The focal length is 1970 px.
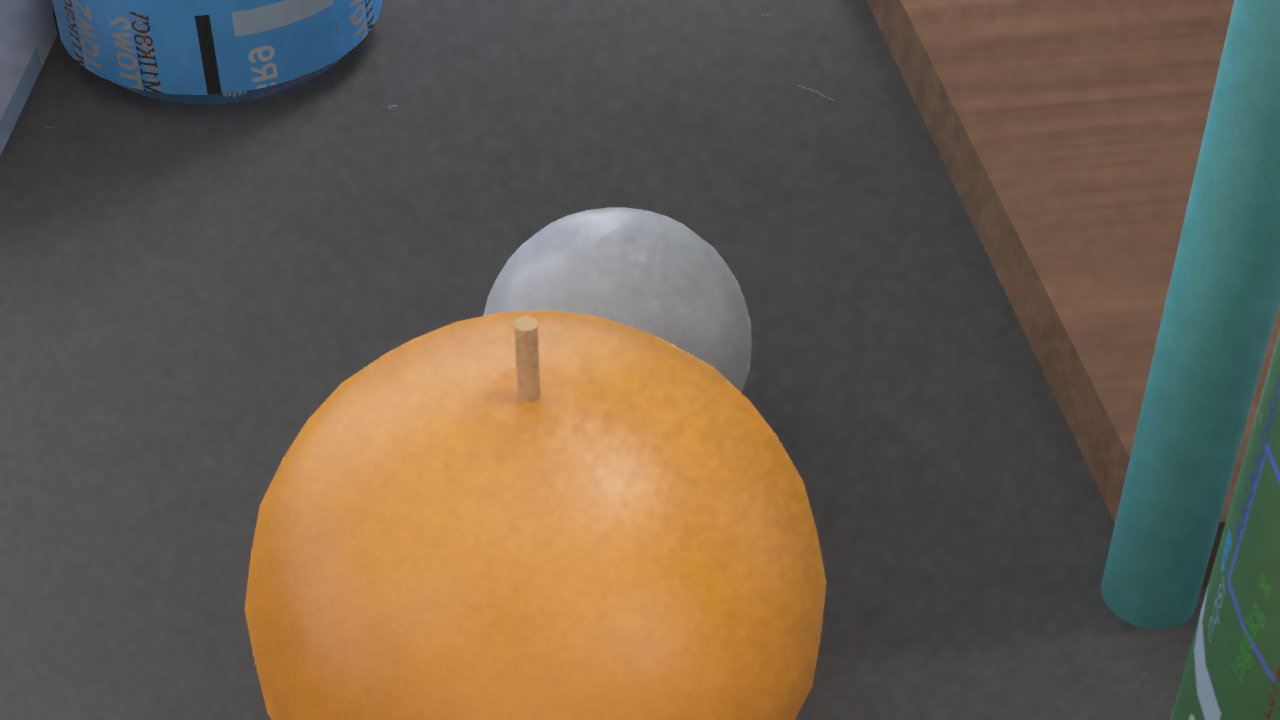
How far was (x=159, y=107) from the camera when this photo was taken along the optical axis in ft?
1.223

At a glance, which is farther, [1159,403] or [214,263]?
[214,263]

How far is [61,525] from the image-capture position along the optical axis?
289 millimetres

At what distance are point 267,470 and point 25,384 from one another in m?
0.046

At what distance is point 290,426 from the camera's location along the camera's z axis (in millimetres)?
305

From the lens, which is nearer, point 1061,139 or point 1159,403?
point 1159,403

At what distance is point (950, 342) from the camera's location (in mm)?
321

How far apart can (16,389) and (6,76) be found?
0.254ft

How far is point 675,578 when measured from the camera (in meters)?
0.207

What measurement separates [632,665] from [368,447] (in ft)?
0.124

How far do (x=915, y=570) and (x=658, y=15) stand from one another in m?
0.157

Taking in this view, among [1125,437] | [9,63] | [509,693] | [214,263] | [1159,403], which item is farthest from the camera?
[9,63]

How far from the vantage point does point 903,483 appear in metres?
0.296

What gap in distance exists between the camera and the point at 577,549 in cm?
20.5

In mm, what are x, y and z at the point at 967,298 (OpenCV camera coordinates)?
(55, -10, 330)

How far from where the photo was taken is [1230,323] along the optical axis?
0.238m

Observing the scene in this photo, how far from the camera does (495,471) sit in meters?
0.209

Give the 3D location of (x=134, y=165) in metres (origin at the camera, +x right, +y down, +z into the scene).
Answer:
(-0.092, -0.035, 0.358)

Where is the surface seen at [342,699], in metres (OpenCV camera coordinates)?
(-0.032, 0.036, 0.209)

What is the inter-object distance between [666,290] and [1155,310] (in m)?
0.084

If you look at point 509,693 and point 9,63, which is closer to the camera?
point 509,693

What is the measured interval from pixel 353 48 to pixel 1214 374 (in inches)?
8.00

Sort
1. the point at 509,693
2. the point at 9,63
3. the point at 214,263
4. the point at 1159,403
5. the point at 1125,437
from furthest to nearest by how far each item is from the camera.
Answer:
the point at 9,63 > the point at 214,263 > the point at 1125,437 > the point at 1159,403 > the point at 509,693
